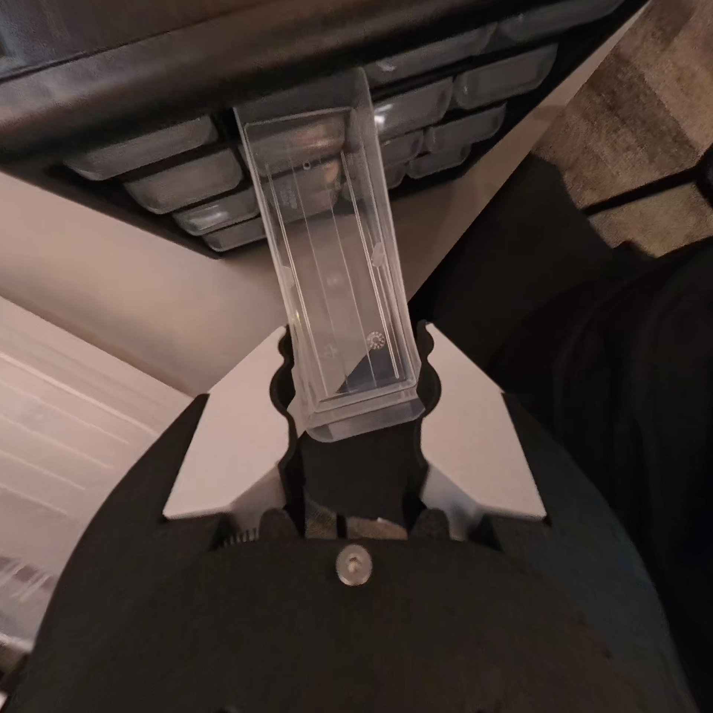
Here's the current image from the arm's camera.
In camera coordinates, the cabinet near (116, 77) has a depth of 88 millimeters.
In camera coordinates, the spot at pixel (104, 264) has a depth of 288 millimeters.
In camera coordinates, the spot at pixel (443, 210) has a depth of 313 millimeters.
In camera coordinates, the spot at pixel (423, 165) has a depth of 251 millimeters.
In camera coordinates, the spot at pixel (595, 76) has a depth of 946 millimeters.
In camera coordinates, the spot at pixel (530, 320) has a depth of 341 millimeters.
